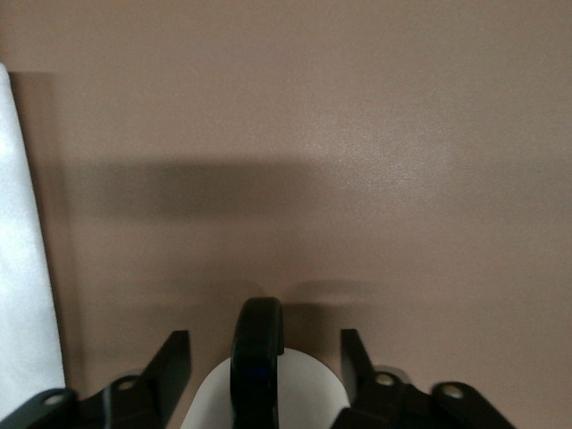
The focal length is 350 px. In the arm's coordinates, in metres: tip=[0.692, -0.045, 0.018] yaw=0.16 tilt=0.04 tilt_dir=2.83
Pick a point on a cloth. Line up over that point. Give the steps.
Cloth: pixel (30, 352)
Going straight down, the gripper lands at: (265, 341)
Offset right in the picture ≈ -0.130 m
Offset up in the picture ≈ -0.015 m
Picture right, in the arm's axes = (cos(yaw), sin(yaw)) = (cos(0.16), sin(0.16)) = (0.987, 0.159)
Picture up, in the arm's axes = (-sin(yaw), cos(yaw)) = (-0.159, 0.987)
Move = offset right * picture right + offset up * picture up = -0.130 * (0.987, 0.159) + (-0.015) * (-0.159, 0.987) = (-0.126, -0.035) m
New position = tip + move = (0.692, -0.045) + (-0.126, -0.035) = (0.566, -0.080) m
Distance to move = sqrt((-0.126)^2 + (-0.035)^2) = 0.131 m
Lined up before moving (within 0.02 m)? 0.131 >= 0.02, so no
